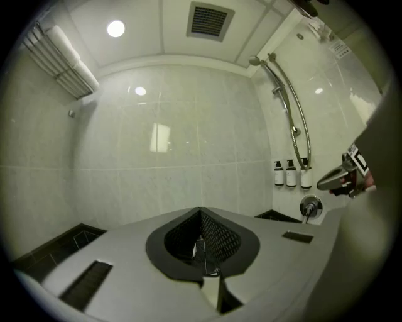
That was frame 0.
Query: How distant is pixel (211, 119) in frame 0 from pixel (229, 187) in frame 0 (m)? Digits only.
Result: 0.429
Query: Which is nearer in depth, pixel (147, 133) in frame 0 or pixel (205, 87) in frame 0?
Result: pixel (147, 133) in frame 0
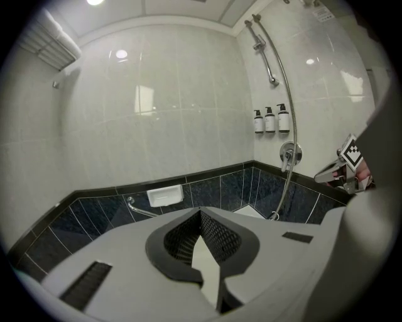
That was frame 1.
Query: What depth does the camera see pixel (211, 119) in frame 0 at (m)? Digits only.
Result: 0.563
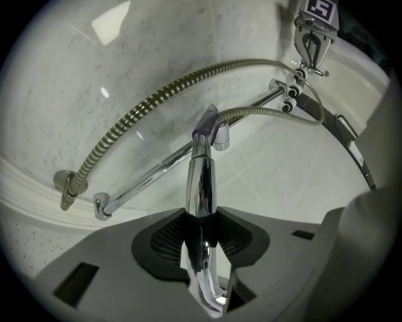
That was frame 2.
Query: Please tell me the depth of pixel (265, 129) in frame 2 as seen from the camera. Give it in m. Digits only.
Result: 0.436
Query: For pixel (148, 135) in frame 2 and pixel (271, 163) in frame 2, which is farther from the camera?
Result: pixel (271, 163) in frame 2
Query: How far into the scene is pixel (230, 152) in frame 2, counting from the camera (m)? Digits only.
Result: 0.411
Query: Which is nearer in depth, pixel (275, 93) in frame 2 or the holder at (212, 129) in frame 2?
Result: holder at (212, 129) in frame 2
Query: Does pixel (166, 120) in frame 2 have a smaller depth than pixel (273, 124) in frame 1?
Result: yes
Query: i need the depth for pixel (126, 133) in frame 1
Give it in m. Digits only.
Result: 0.450
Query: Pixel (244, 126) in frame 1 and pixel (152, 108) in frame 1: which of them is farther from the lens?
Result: pixel (244, 126) in frame 1
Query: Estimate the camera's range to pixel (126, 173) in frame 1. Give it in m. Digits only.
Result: 0.494
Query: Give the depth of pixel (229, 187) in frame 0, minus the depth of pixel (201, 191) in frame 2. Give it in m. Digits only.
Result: 0.459
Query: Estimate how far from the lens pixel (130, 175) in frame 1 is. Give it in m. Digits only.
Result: 0.503
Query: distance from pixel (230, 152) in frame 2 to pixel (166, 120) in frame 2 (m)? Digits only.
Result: 0.323
